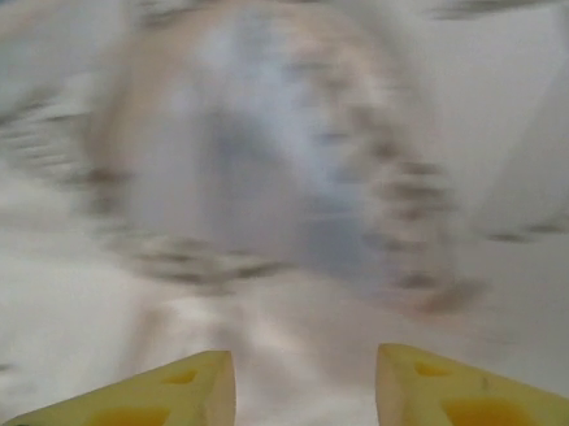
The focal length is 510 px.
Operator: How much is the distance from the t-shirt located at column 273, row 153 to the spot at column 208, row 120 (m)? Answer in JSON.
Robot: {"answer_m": 0.026}
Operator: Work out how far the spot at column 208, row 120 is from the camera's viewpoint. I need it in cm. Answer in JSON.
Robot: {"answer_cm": 16.6}
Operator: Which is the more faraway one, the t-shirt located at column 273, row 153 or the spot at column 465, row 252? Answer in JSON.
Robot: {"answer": "t-shirt located at column 273, row 153"}
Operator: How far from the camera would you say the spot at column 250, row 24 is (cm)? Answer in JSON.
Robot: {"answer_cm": 16.6}
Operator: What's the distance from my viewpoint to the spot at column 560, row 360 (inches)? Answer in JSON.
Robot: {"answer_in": 5.0}
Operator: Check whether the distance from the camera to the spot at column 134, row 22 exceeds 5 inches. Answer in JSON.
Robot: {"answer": true}
